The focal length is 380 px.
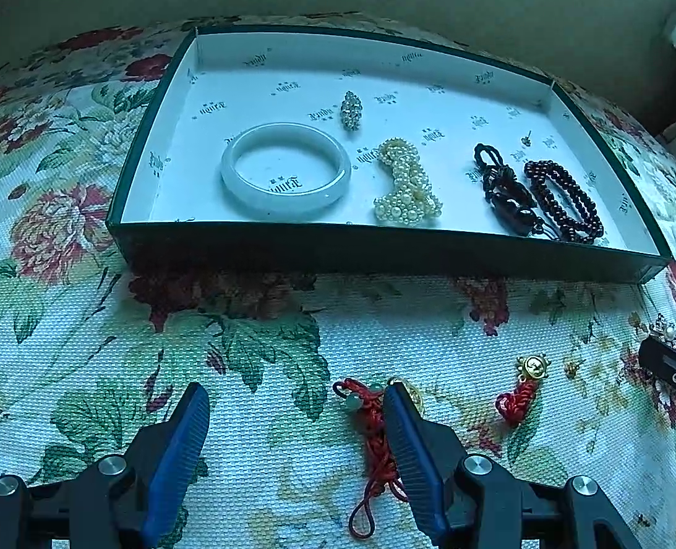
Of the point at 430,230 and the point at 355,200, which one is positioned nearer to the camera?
the point at 430,230

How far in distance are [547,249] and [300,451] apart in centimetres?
14.1

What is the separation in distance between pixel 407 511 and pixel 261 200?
149 mm

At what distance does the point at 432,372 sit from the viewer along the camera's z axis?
0.153 metres

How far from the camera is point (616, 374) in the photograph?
16.9 centimetres

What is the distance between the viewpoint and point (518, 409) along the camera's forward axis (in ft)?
0.447

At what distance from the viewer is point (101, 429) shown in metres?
0.116

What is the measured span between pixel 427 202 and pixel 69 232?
185 mm

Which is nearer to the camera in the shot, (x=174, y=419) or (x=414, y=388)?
(x=174, y=419)

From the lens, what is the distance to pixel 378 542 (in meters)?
0.112

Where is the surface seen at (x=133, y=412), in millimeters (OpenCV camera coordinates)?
(-76, 52, 122)

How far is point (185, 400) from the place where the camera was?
0.100 metres

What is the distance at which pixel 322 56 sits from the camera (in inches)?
10.60

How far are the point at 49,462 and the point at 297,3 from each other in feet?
1.756

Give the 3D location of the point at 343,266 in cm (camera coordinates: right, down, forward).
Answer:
(0.2, -0.3, 16.7)

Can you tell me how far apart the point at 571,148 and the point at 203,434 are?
349mm

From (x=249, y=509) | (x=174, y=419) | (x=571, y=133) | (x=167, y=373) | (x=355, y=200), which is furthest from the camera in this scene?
(x=571, y=133)

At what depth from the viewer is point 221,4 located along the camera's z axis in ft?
1.267

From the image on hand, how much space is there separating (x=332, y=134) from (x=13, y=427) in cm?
23.2

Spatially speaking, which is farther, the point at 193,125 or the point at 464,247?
the point at 193,125

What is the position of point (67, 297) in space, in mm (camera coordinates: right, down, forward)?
(-122, 9, 141)

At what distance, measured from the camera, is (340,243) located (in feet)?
0.489

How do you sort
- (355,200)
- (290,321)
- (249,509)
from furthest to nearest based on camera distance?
(355,200) → (290,321) → (249,509)
